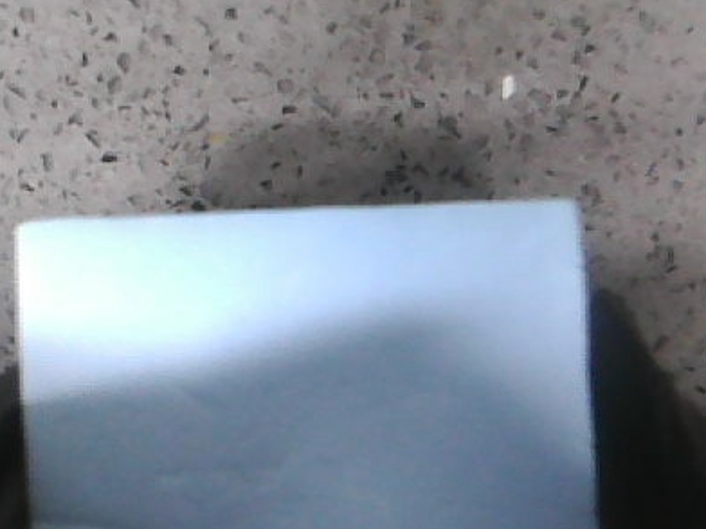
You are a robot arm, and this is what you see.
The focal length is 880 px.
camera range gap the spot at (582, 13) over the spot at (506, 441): 5.6 centimetres
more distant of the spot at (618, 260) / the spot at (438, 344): The spot at (618, 260)
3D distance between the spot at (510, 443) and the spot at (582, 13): 8.6 centimetres
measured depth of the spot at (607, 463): 10.5 centimetres
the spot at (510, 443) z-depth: 9.1 centimetres
